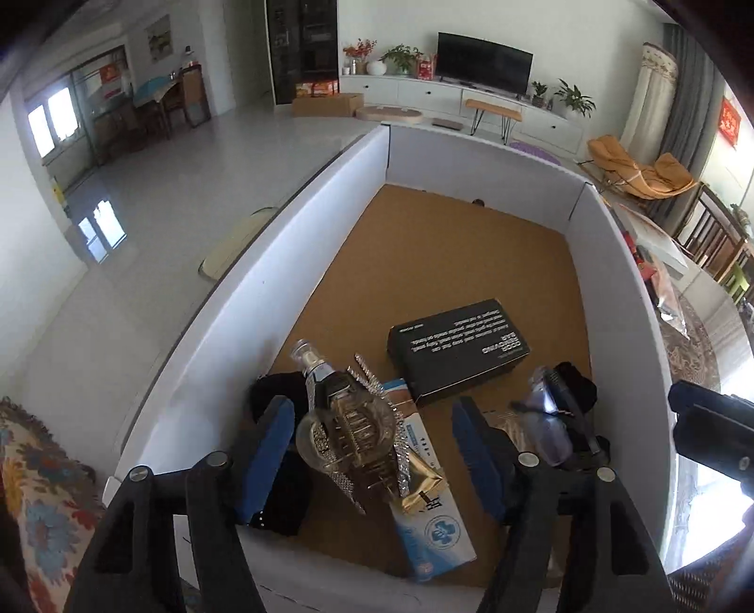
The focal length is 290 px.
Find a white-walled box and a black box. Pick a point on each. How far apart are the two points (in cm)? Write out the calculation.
White-walled box: pixel (608, 264), depth ≈ 23.1 cm
Black box: pixel (457, 354), depth ≈ 21.0 cm
Offset in the image plane ≈ 21.3 cm
Depth offset = 23.1 - 21.0 = 2.1 cm
Straight-line distance = sqrt(offset in the image plane^2 + depth offset^2) = sqrt(21.3^2 + 2.1^2) = 21.4 cm
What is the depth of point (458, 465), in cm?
19.1
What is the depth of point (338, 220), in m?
0.29
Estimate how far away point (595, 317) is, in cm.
25.4
